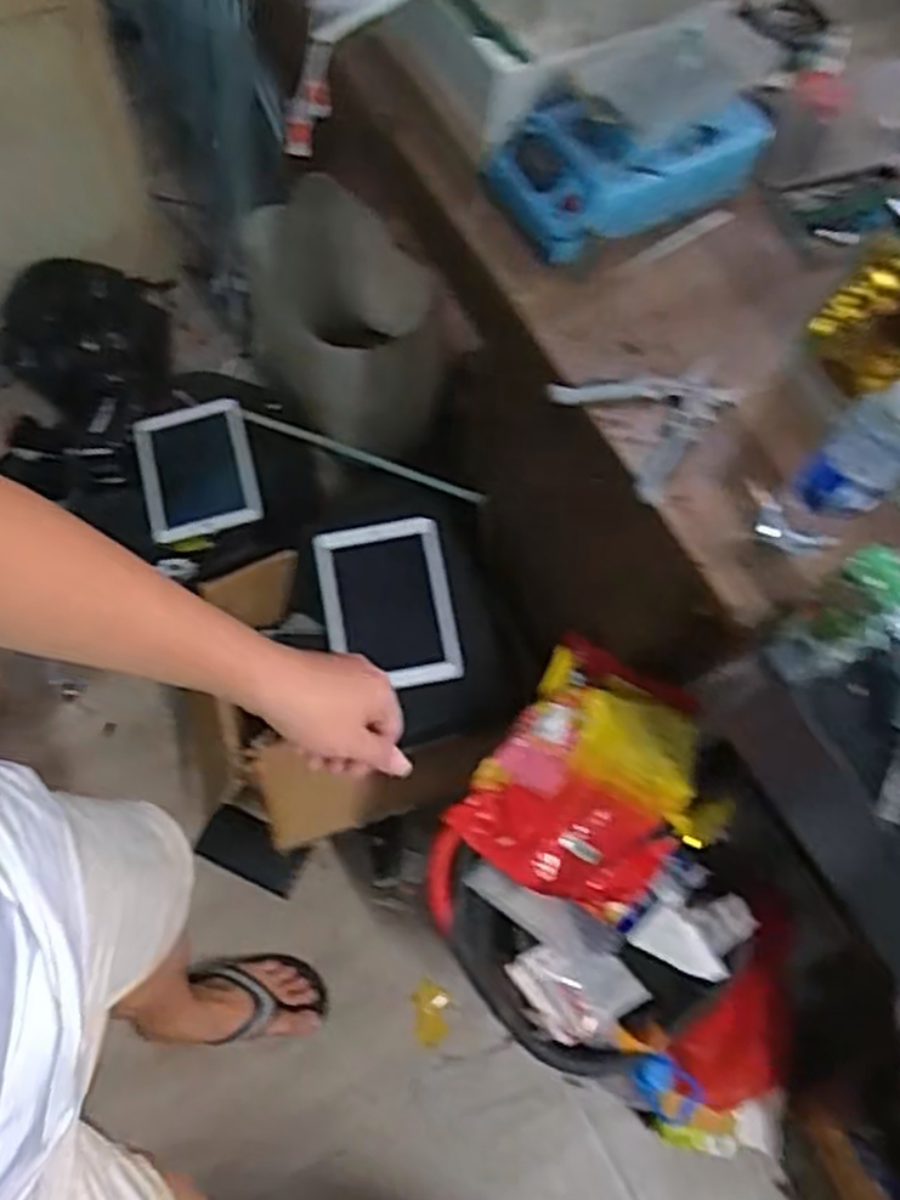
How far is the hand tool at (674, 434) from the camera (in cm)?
83.3
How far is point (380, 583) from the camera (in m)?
1.256
